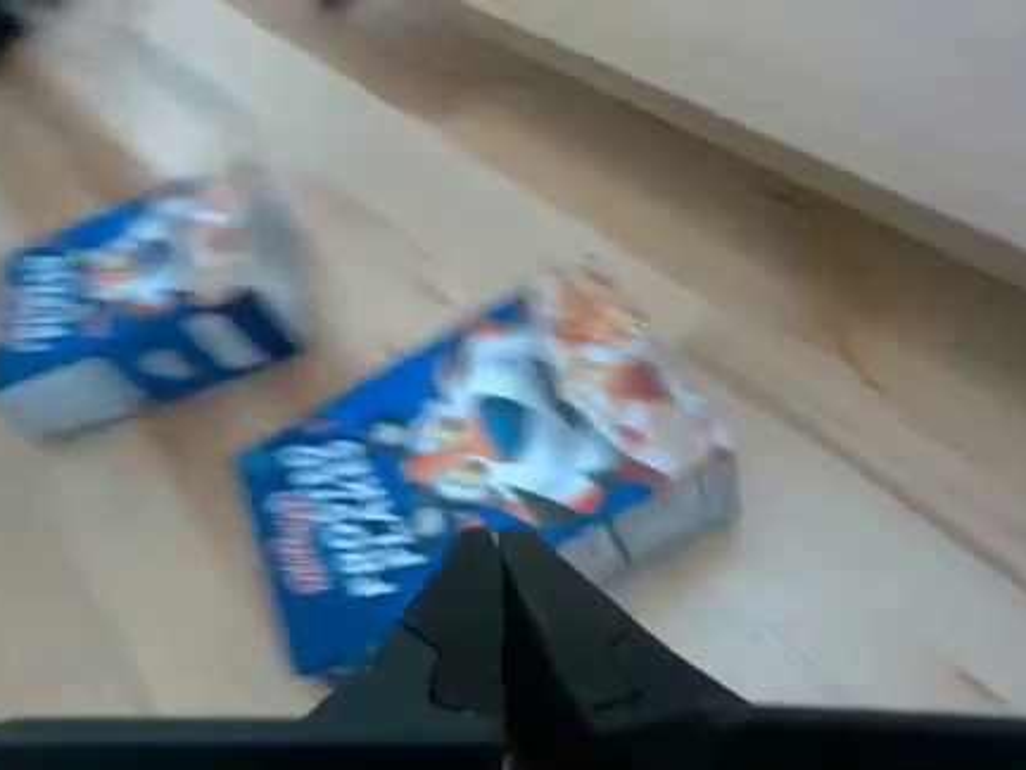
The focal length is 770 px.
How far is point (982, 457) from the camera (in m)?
0.193
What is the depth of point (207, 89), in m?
0.411
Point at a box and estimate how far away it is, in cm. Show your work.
Position in the image: (533, 426)
Opposite edges: (272, 580), (676, 378)
Apparent span = √((676 − 272)² + (580 − 378)²) = 452 px
Actual span ≈ 11.5 cm
Distance = focal length × actual span / apparent span = 770 × 11.5 / 452 = 19.6 cm
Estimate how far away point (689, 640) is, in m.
0.198
